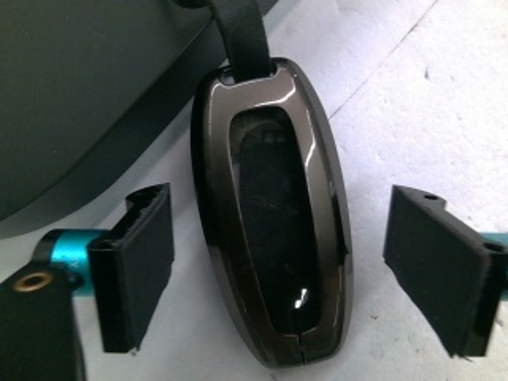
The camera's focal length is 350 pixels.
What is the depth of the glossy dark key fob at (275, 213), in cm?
9.3
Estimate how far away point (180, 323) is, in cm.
11.2
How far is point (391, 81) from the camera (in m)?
0.116
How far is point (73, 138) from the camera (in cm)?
11.6
